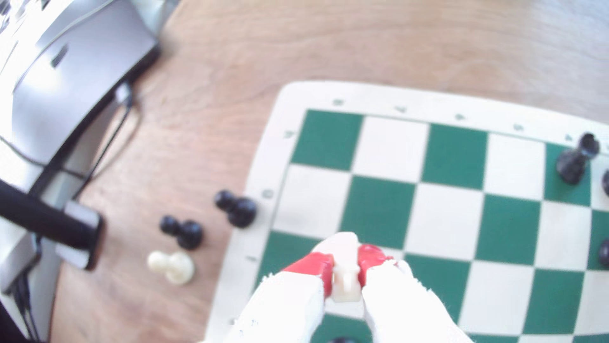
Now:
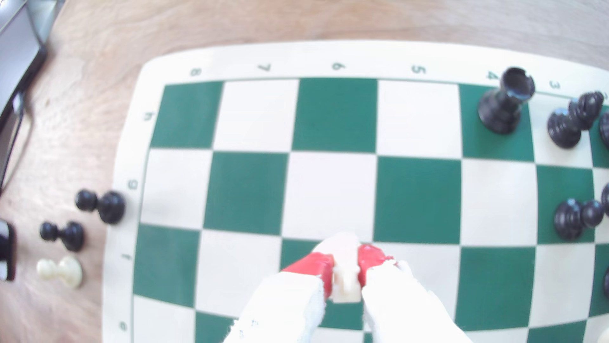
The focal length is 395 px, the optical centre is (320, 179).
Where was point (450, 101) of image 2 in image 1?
[538, 155]
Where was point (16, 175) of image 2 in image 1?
[115, 166]
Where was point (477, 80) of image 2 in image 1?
[558, 141]
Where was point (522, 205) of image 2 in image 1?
[580, 240]
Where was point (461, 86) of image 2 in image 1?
[546, 144]
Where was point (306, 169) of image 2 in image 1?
[429, 198]
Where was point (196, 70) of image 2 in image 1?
[338, 101]
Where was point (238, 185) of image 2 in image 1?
[373, 204]
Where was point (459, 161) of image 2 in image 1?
[539, 202]
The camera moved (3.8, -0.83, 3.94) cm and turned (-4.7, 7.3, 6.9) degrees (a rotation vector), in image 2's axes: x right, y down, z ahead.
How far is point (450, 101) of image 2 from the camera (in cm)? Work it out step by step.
Same point in image 1: (538, 155)
Lens distortion: too large to triangulate
Depth by eye ~ 16.6 cm
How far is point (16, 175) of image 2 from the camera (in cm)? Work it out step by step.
Same point in image 1: (115, 166)
Lens distortion: too large to triangulate
Depth by eye ~ 20.0 cm
